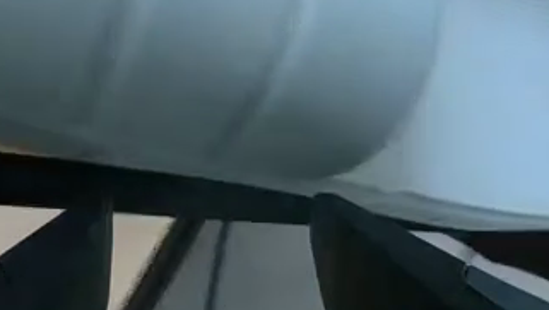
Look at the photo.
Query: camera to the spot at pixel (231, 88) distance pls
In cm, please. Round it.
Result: It's roughly 10 cm from the lens.
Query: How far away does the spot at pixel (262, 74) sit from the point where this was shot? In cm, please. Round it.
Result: I'd estimate 10 cm.
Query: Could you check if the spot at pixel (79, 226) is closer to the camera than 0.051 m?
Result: no
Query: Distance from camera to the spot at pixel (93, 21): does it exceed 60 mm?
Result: yes
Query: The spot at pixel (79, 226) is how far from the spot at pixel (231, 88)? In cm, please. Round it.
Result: I get 3 cm.
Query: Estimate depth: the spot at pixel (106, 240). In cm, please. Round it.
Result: I'd say 9 cm.
